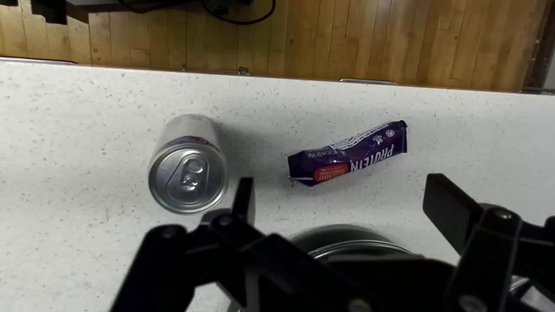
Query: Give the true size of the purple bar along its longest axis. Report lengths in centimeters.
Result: 14.0cm
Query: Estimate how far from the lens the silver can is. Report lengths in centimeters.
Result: 21.8cm
